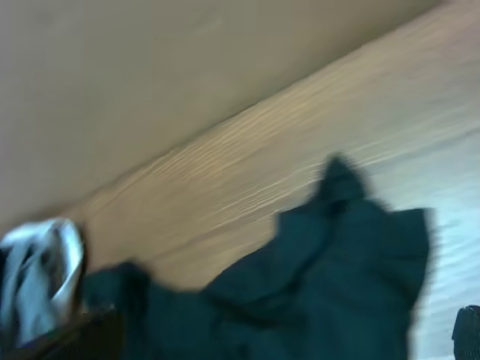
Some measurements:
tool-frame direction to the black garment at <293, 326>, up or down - down
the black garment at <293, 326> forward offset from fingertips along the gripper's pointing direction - 22.2 cm
